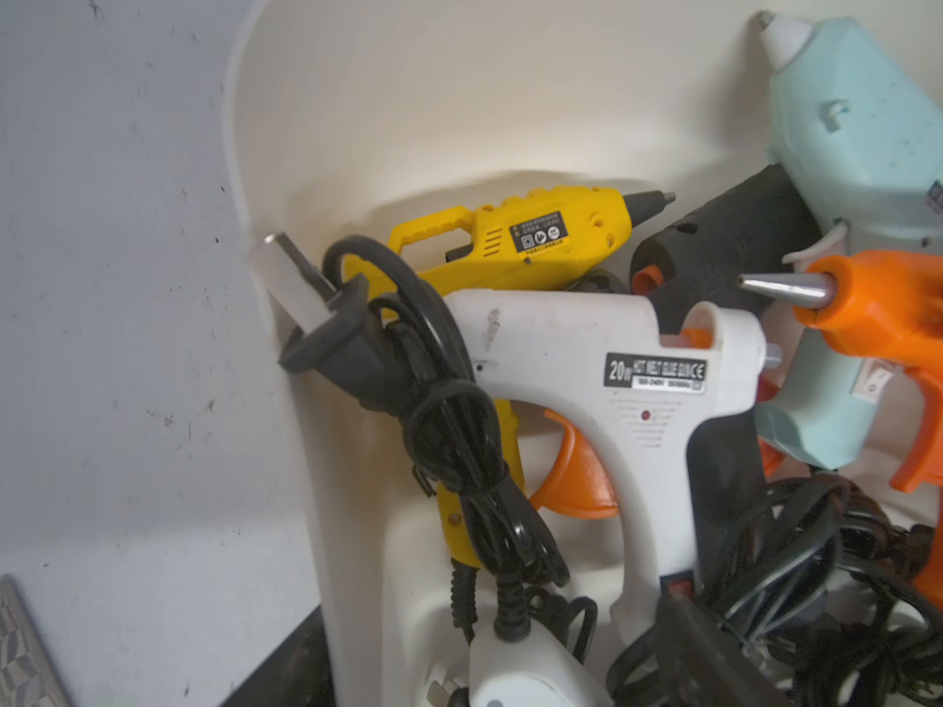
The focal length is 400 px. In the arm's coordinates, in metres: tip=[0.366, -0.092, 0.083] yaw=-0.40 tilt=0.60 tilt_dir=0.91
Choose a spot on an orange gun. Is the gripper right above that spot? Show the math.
Orange gun: at (873, 298)
Going straight down, the gripper lands at: (444, 520)
Error right in the image ~ 0.089 m
Error up in the image ~ 0.064 m
Image right, in the arm's axes = (cos(yaw), sin(yaw)) = (cos(-0.40), sin(-0.40)) = (0.921, -0.389)
Image up, in the arm's axes = (-sin(yaw), cos(yaw)) = (0.389, 0.921)
Move = error right * image right + error up * image up = 0.089 * (0.921, -0.389) + 0.064 * (0.389, 0.921) = (0.107, 0.024) m
New position = tip + move = (0.366, -0.092) + (0.107, 0.024) = (0.473, -0.068) m
Distance to move = sqrt(0.107**2 + 0.024**2) = 0.110 m
Lined up (within 0.02 m)? 0.110 >= 0.02, so no
